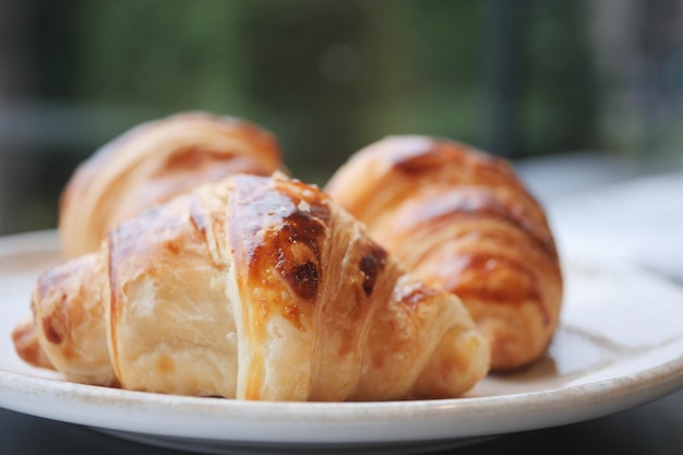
1. Estimate the physical length of the croissant seen at <252, 306> from the picture. Give it in centimeters. Answer in a sentence.
The physical length of the croissant seen at <252, 306> comes to roughly 11.3 centimeters.
2. how far away is the croissant seen at <252, 306> from the camera in this shot
Give it in centimeters. Answer in a sentence.
The camera depth at the croissant seen at <252, 306> is 34.0 centimeters.
